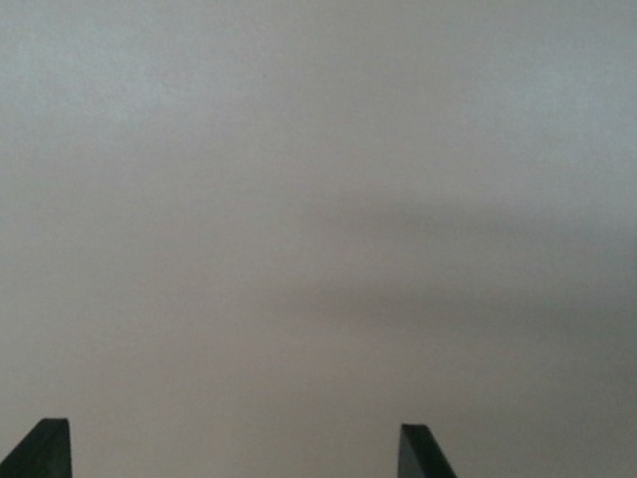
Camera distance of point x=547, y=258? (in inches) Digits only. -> 25.3
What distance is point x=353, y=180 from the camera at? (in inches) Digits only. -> 24.0
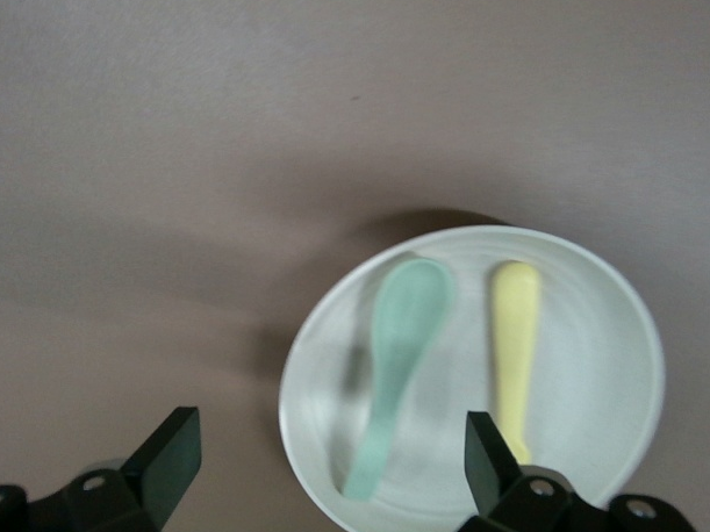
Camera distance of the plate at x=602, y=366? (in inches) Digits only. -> 10.0
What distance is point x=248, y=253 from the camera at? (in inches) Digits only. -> 9.2
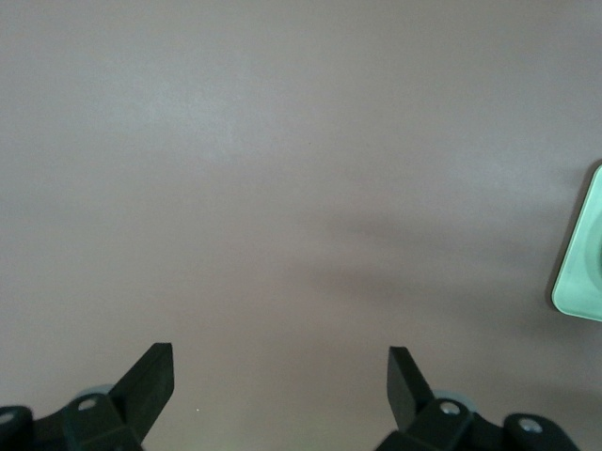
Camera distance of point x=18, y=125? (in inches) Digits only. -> 22.7
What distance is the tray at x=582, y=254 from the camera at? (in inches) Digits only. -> 23.5
